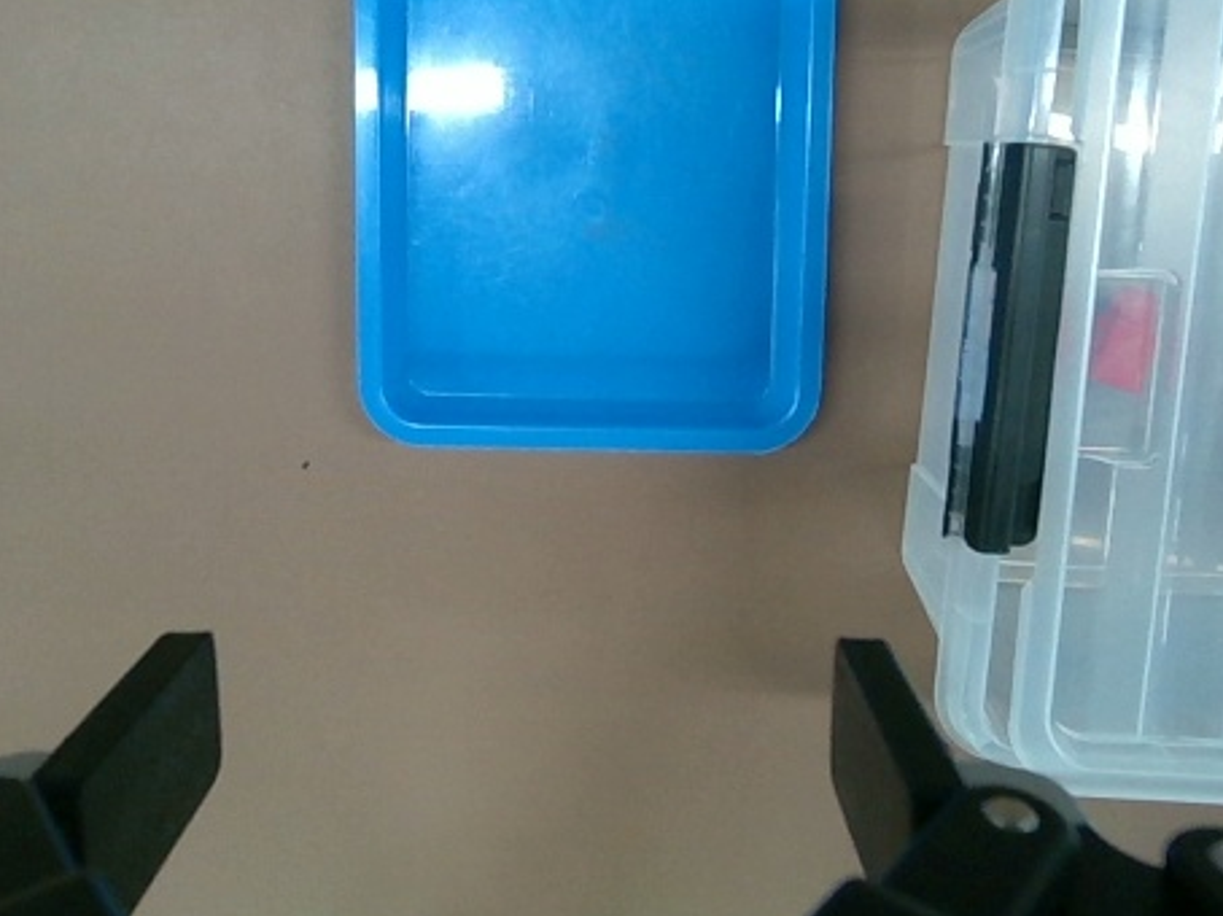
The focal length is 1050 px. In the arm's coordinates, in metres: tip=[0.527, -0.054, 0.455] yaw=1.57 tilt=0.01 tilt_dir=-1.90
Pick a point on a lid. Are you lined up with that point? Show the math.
Lid: pixel (1213, 618)
Going straight down, the gripper lands at: (583, 345)
Error right in the image ≈ 0.295 m
Error up in the image ≈ -0.115 m
Image right, in the arm's axes = (cos(yaw), sin(yaw)) = (cos(1.57), sin(1.57)) = (0.001, 1.000)
Image up, in the arm's axes = (-sin(yaw), cos(yaw)) = (-1.000, 0.001)
Move = error right · image right + error up · image up = 0.295 · (0.001, 1.000) + (-0.115) · (-1.000, 0.001) = (0.115, 0.295) m
New position = tip + move = (0.527, -0.054) + (0.115, 0.295) = (0.642, 0.241) m
Distance to move = √(0.115² + 0.295²) = 0.317 m
Lined up (within 0.02 m)? 0.317 ≥ 0.02, so no
